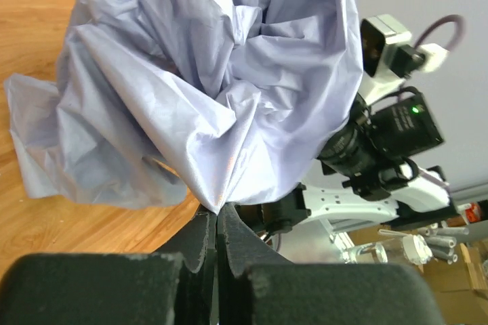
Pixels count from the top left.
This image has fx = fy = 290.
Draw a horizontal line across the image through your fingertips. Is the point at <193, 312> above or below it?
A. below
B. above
A
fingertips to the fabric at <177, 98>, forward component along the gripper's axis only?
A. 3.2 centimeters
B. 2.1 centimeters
A
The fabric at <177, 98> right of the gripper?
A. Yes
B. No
B
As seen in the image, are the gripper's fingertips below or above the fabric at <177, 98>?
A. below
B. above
A
